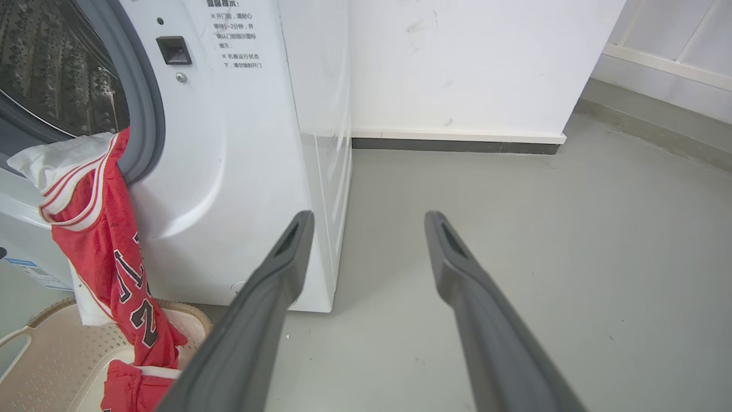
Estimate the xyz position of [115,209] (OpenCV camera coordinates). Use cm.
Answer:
(-30.2, 0.9, 33.7)

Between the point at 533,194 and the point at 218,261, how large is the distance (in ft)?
2.616

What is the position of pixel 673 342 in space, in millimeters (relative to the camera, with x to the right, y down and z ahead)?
(586, 267, 497)

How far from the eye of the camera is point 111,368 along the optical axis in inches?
14.92

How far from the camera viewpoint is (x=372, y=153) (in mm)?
956

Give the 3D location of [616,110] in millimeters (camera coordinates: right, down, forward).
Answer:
(969, -351, 1050)

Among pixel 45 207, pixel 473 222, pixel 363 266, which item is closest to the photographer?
pixel 45 207

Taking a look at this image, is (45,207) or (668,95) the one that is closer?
(45,207)

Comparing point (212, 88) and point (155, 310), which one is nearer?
point (212, 88)

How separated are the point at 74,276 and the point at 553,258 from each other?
0.898 meters

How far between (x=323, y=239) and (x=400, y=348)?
0.267m

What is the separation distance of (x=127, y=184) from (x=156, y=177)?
1.99 inches

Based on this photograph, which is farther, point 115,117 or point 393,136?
point 393,136

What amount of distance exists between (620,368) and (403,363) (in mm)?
383

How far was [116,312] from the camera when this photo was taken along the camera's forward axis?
377mm

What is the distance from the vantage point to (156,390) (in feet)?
1.274

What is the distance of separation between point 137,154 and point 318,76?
22.0 cm

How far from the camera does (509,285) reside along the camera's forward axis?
1.950 ft

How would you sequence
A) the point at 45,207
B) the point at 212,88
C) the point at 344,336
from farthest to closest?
the point at 344,336
the point at 45,207
the point at 212,88

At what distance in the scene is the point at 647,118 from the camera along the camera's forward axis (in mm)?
1011

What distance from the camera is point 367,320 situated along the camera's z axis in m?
0.551

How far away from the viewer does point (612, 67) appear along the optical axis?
1177 millimetres

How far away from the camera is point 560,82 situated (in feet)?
2.519
